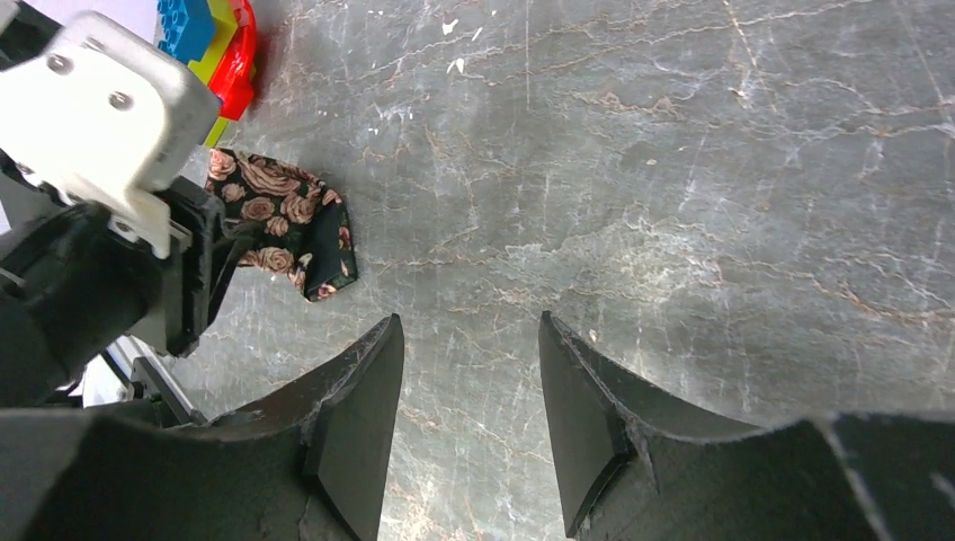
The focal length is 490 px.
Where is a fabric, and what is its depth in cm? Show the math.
Location: (273, 194)
Edges: (206, 185), (354, 259)
Span in the image = sqrt((354 - 206)**2 + (259 - 185)**2) = 165 px
Physical span ~ 9.4 cm
Depth = focal length * physical span / span in the image = 490 * 9.4 / 165 = 27.9 cm
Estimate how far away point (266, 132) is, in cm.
39.1
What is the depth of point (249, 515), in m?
0.056
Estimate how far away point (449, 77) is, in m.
0.264
